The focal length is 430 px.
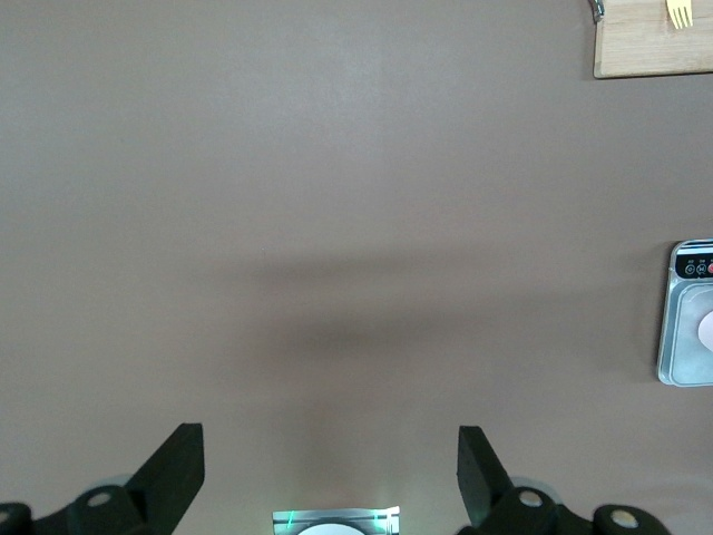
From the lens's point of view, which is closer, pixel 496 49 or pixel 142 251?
pixel 496 49

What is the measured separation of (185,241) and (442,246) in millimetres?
328

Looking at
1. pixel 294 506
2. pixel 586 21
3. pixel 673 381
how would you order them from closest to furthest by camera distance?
pixel 586 21 → pixel 673 381 → pixel 294 506

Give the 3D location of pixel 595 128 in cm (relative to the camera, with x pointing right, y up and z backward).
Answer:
(28.5, 17.4, -51.9)

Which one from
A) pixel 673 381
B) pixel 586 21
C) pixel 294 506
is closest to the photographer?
pixel 586 21

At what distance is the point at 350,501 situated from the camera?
0.654 meters

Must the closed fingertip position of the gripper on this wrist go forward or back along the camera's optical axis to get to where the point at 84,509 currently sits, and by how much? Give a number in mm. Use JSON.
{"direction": "back", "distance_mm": 64}

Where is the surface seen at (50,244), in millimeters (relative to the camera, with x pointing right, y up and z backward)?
(-395, 35, -546)

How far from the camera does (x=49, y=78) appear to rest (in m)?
0.496

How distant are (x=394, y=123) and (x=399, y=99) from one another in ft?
0.088

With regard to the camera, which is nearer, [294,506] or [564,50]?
[564,50]

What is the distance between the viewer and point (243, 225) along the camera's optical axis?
54.3 centimetres

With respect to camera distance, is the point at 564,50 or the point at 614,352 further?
the point at 614,352

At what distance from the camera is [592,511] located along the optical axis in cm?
66.5

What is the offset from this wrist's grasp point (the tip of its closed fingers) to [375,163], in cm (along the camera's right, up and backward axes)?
(3.0, 19.5, -36.2)

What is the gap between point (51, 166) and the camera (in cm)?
52.1

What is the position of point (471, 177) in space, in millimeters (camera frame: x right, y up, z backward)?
(138, 117, -532)

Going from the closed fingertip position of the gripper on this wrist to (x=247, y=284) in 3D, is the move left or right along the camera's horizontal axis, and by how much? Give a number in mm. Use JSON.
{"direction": "left", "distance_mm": 136}

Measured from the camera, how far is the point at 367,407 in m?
0.612

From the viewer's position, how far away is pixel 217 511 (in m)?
0.656

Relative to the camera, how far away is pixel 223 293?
566 mm

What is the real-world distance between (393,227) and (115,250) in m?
0.357

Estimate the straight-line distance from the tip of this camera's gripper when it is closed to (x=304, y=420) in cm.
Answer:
48.1

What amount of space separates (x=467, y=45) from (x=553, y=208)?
0.733 feet

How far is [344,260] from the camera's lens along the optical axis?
0.556 metres

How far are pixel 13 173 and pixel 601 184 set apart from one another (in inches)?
28.50

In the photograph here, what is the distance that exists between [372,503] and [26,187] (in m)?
0.641
